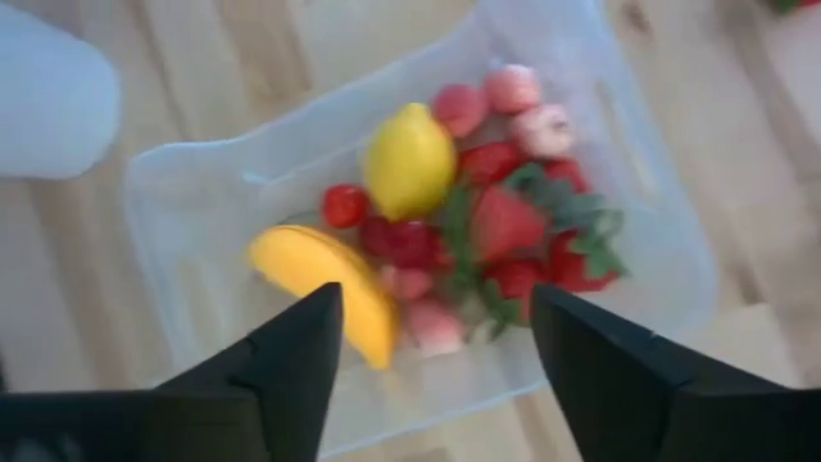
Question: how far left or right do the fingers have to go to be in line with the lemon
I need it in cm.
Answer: 1.1 cm left.

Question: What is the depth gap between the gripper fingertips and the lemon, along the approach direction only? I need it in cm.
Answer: 9.4 cm more.

